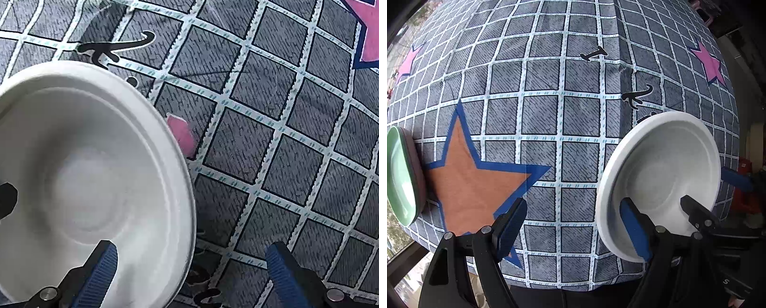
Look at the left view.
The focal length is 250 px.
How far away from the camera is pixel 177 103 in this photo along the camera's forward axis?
0.467ft

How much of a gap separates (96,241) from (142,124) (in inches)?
3.36

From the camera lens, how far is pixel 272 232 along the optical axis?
0.14 metres

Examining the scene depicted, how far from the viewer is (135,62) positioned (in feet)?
0.46

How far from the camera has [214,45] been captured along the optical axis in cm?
14.1

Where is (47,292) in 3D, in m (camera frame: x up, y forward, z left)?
(-0.048, 0.067, 0.051)

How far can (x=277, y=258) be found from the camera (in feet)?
0.31

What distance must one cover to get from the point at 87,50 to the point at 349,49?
0.593 feet

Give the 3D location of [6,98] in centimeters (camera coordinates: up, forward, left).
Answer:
(2.9, 9.2, 8.5)

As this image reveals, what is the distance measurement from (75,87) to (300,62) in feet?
0.44

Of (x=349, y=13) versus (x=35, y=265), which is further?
(x=349, y=13)

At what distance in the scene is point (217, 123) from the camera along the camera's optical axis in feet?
0.47

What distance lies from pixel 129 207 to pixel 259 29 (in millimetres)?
135

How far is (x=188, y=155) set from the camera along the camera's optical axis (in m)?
0.14

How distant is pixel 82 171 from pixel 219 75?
9.8 centimetres

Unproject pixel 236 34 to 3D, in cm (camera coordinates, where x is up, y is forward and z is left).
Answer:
(7.5, 14.1, -2.9)

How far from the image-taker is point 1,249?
4.11 inches

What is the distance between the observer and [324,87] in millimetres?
142

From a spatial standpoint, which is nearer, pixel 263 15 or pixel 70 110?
pixel 70 110

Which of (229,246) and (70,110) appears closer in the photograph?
(70,110)
